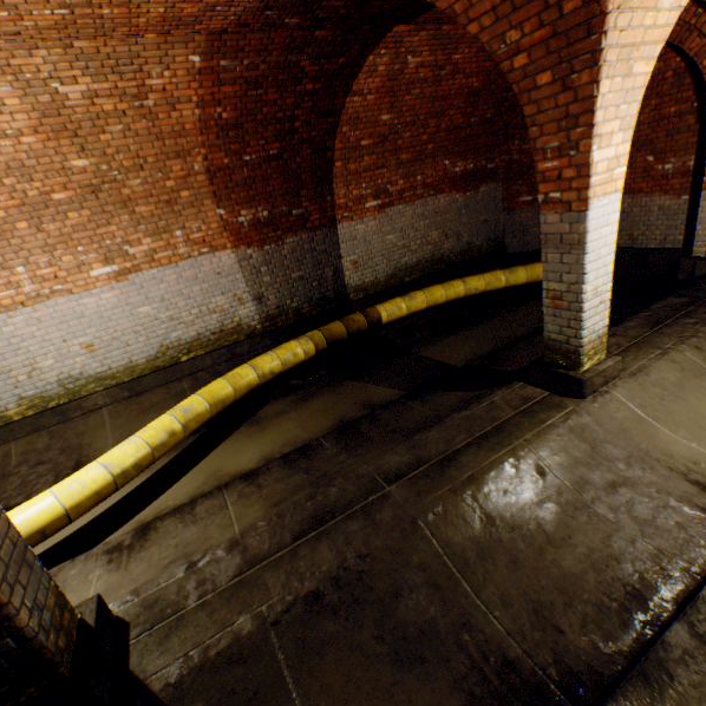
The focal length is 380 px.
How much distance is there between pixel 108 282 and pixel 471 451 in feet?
19.1

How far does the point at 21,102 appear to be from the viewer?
420 centimetres

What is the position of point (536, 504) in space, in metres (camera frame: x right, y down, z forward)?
(1.47, 1.21, 3.05)

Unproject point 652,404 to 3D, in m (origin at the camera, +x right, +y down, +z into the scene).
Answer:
(2.98, 0.51, 3.82)

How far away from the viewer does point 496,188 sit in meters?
9.27

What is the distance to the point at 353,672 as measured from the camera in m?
2.26

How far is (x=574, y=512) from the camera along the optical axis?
300cm

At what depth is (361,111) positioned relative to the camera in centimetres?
663

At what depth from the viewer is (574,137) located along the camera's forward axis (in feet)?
10.2

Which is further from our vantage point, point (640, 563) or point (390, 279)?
point (390, 279)

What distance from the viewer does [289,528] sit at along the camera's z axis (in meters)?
3.06

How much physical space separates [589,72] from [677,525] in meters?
3.38

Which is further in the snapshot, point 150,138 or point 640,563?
point 150,138

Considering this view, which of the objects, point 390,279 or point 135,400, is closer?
point 135,400

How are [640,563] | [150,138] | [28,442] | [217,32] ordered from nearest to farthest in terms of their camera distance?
[640,563]
[217,32]
[150,138]
[28,442]

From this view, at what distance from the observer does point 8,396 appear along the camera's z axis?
18.4ft

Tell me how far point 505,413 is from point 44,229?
6.49 meters

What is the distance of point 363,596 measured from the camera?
2.54 metres

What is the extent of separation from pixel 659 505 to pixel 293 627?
9.46 feet

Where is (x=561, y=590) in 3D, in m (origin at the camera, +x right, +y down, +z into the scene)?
(1.39, 1.59, 2.55)

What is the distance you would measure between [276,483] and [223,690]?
1960 millimetres

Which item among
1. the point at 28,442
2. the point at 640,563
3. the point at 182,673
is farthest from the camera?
the point at 28,442

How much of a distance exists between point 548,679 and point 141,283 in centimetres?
671
